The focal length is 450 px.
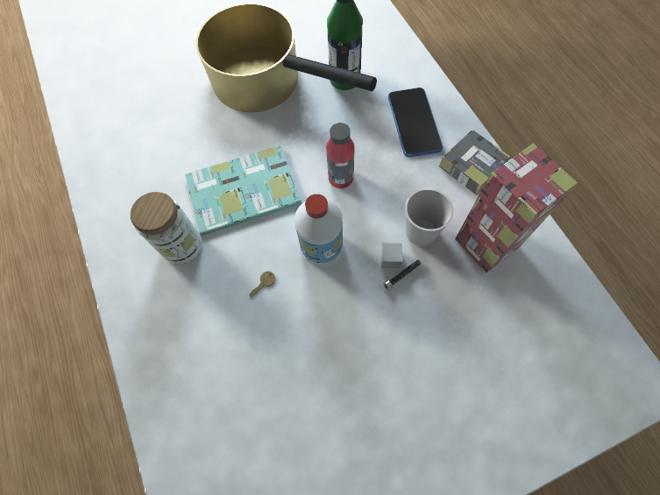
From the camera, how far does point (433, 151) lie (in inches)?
30.61

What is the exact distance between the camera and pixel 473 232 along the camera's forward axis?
657 mm

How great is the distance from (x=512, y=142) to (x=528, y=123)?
0.336ft

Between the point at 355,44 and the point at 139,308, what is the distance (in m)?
0.55

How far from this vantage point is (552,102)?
5.196ft

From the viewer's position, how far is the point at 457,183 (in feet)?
2.49

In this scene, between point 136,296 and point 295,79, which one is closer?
point 136,296

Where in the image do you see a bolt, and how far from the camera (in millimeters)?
[401, 275], 689 millimeters

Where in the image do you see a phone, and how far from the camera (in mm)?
(415,123), 801 mm

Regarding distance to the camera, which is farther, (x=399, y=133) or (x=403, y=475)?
(x=399, y=133)

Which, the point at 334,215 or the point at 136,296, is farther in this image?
the point at 136,296

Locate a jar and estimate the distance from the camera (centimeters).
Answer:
(166, 227), 61.2 centimeters

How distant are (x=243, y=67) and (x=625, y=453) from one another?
1.30 m

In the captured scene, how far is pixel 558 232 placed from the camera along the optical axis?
720 mm

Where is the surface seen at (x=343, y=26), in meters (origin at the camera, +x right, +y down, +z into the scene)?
(0.021, -0.353, 0.718)

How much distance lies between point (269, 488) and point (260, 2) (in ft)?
2.96

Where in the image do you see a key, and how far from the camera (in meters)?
[264, 281], 0.700 meters

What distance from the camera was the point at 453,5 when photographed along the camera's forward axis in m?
1.78

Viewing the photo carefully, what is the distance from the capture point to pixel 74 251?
1421 mm

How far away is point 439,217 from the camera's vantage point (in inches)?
27.55

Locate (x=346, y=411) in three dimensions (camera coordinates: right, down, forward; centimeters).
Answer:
(2.3, 22.6, 62.8)
